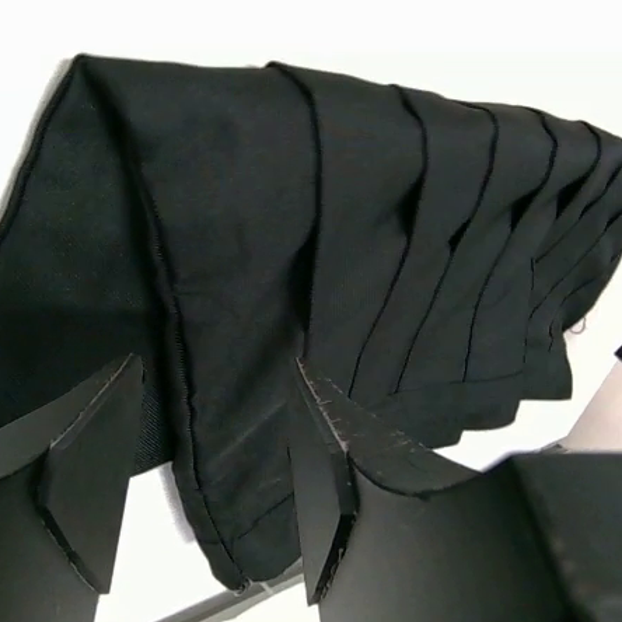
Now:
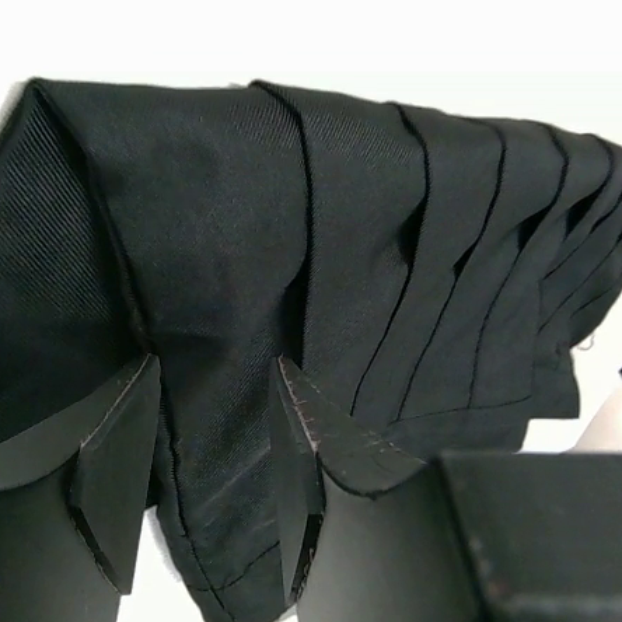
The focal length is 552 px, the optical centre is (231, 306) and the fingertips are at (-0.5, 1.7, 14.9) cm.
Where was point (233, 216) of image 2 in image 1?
[251, 183]
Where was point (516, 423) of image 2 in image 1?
[508, 398]
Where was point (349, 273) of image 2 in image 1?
[353, 242]
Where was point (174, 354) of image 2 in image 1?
[194, 310]
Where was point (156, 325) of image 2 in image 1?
[179, 283]
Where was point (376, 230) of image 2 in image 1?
[377, 202]
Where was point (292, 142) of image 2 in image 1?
[303, 118]
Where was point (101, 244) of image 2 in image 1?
[134, 206]
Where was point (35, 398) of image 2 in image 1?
[70, 349]
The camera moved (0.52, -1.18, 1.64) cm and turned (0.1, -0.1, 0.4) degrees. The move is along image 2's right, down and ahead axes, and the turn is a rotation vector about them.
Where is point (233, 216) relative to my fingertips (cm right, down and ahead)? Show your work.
Same point in image 1: (251, 183)
Lens distortion: small
With the camera's turn undone = (251, 183) rotated by (-0.1, 0.1, -0.4) degrees = (251, 184)
Shift in y = 184 - 216 = -32 px
Pixels from centre = 184 - 306 = -122 px
Depth = (focal length * move down - pixels from centre * move ahead) / shift = (552 * (-1.18) - (-122) * 1.64) / (-32) = (-651.36 - (-200.08)) / (-32) = -451.28 / (-32) = 14.1 cm
Right of the camera = (x - centre x) * depth / focal length = (233 - 231) * 14.1 / 552 = 0.1 cm
Down from the camera = (y - centre y) * depth / focal length = (216 - 306) * 14.1 / 552 = -2.3 cm
From the fingertips = (right, down, depth) - fingertips = (0.1, -2.3, 14.1) - (-0.5, 1.7, 14.9) = (0.6, -4.0, -0.8) cm
Between the fingers? no
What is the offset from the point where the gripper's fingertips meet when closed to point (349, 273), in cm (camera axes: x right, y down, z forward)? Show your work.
Same point in image 1: (353, 242)
Lens distortion: small
With the camera's turn undone = (353, 242) rotated by (-0.1, 0.1, -0.4) degrees = (354, 242)
Shift in y = 242 - 273 = -31 px
Pixels from centre = 242 - 306 = -64 px
Depth = (focal length * move down - pixels from centre * move ahead) / shift = (552 * (-1.18) - (-64) * 1.64) / (-31) = (-651.36 - (-104.96)) / (-31) = -546.4 / (-31) = 17.6 cm
Right of the camera = (x - centre x) * depth / focal length = (349 - 231) * 17.6 / 552 = 3.8 cm
Down from the camera = (y - centre y) * depth / focal length = (273 - 306) * 17.6 / 552 = -1.1 cm
From the fingertips = (right, down, depth) - fingertips = (3.8, -1.1, 17.6) - (-0.5, 1.7, 14.9) = (4.3, -2.8, 2.7) cm
Between the fingers? no
